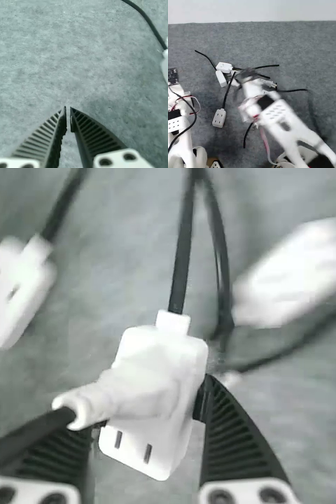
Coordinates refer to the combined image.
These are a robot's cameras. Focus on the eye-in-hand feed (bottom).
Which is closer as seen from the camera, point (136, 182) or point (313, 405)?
point (136, 182)

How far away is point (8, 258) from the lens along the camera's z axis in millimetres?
156

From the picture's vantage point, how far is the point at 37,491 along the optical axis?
0.071 m

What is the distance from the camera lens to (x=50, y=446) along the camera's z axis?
0.280 feet

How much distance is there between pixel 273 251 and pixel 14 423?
0.183m

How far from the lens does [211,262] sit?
0.548ft

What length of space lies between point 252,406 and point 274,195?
11.4 cm

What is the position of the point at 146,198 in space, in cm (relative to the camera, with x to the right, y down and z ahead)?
(-1.1, -7.0, 16.2)

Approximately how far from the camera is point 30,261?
158 millimetres

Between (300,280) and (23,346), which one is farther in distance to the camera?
(23,346)

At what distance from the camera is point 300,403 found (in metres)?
0.182

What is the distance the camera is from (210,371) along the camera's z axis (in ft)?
0.588

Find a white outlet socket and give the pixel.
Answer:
(134, 445)

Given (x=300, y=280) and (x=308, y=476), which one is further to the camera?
(x=308, y=476)

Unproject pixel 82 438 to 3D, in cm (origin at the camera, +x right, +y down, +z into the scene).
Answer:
(-2.5, 3.0, 9.2)

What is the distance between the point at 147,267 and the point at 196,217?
36mm

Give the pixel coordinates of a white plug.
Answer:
(98, 402)

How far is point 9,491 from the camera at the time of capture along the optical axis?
2.81 inches

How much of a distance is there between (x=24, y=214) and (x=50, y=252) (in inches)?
0.92
